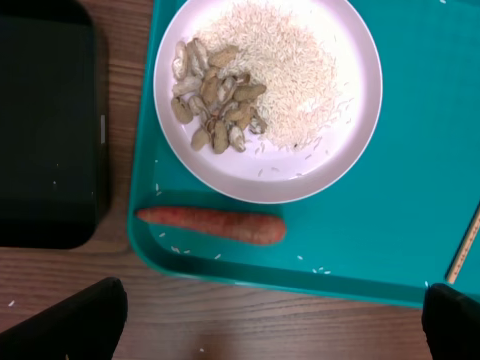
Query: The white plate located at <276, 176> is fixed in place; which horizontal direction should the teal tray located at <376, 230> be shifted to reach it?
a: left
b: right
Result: a
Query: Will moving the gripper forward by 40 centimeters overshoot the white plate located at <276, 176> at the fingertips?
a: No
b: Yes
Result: b
